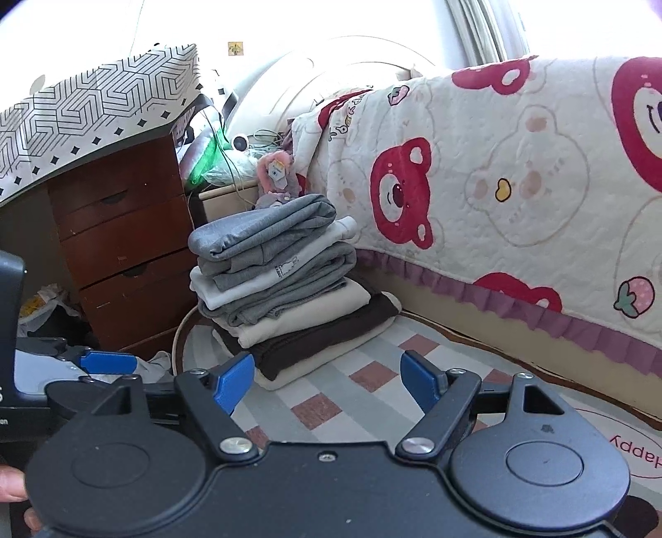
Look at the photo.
How far apart, point to point, are point (446, 238) and point (129, 245) in centimetres? Number only.
72.3
Work out whether point (201, 304) or point (129, 245) is the more distant one.
point (129, 245)
How far off is point (132, 381) from whoever took this picture in centimetres? Number only.
7.8
State how much farther from the camera point (408, 164) is than point (512, 347). In centimetres, please. Number only.
9.5
What's the range from the camera to point (209, 40) in centimetres? Number only.
100.9
Looking at this photo, what's the depth of point (446, 238) in centimetres? Number only.
59.1
